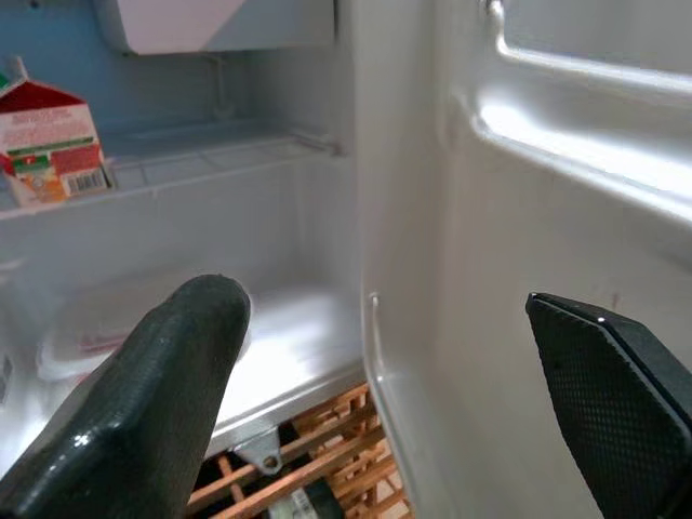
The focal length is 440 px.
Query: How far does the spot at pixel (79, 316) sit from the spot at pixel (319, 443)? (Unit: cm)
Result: 26.8
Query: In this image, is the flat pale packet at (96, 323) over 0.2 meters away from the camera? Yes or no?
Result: yes
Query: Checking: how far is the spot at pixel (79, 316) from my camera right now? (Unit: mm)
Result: 435
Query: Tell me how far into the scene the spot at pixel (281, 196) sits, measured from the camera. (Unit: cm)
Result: 53.8
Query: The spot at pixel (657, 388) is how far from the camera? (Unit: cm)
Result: 6.3
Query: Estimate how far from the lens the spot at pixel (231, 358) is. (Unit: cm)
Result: 9.4
